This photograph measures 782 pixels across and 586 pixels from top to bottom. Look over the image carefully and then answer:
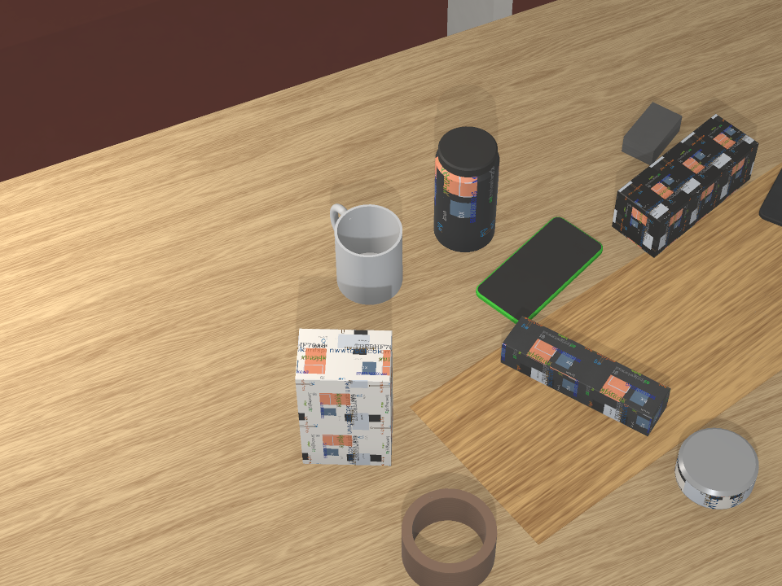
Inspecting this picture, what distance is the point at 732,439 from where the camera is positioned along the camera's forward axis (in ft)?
5.846

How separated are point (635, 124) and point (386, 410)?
570 millimetres

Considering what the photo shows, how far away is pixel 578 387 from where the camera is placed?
6.007ft

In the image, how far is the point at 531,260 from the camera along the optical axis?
196.4 centimetres

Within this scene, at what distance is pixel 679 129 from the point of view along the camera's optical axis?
2094 mm

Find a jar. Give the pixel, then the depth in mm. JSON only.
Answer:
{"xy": [466, 189], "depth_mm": 1883}

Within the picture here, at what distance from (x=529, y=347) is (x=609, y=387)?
0.327ft

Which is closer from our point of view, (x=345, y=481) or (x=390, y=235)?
(x=345, y=481)

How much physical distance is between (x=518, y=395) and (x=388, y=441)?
0.582ft

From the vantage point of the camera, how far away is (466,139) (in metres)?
1.888

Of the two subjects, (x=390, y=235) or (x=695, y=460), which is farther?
(x=390, y=235)

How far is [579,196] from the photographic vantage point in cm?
203.3

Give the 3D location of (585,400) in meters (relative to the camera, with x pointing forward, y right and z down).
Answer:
(1.842, 0.214, 0.118)

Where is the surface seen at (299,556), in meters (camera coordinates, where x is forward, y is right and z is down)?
(1.740, -0.095, 0.274)

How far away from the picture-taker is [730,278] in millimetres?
1955

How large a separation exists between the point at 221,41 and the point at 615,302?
1.678 m

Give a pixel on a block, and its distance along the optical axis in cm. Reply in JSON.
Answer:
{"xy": [652, 133], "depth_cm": 205.8}

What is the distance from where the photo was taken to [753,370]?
1.877 meters
